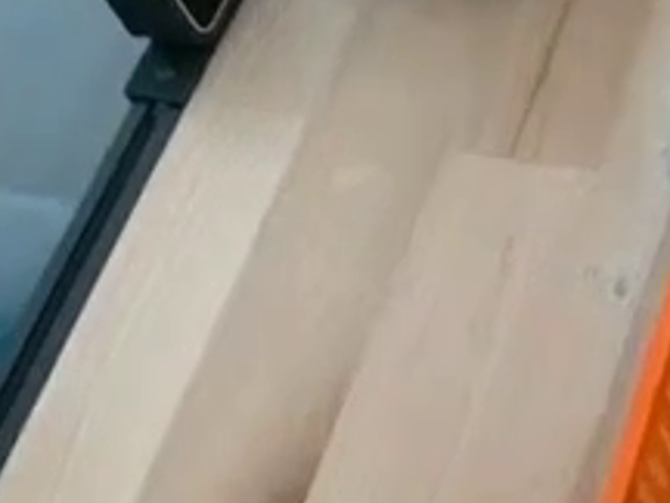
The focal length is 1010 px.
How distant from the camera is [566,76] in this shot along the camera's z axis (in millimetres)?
305

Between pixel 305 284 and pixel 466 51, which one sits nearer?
pixel 305 284

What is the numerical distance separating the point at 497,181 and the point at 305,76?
0.079 metres

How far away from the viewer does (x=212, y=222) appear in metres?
0.316

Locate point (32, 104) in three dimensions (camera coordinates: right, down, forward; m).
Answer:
(-0.417, -0.201, 1.497)

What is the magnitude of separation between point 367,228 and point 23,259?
43.7 centimetres

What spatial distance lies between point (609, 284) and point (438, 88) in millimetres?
88

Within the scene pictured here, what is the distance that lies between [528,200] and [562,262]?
23mm

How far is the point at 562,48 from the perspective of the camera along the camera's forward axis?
0.311 m

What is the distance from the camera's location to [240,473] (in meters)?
0.270

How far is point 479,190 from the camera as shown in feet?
0.963

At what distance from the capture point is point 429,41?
32.8 centimetres

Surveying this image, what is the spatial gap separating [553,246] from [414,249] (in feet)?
0.132

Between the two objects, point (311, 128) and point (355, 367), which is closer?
point (355, 367)

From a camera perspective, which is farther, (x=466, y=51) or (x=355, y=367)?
(x=466, y=51)

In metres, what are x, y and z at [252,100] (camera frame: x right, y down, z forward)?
(-0.025, -0.048, 0.336)

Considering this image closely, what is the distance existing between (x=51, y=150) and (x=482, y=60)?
1.202 m

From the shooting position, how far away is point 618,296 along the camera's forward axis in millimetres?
263

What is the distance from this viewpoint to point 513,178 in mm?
292

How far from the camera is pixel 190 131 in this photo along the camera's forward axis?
0.338 meters

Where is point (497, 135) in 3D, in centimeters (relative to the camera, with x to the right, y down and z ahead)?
(5.0, -3.4, 30.2)
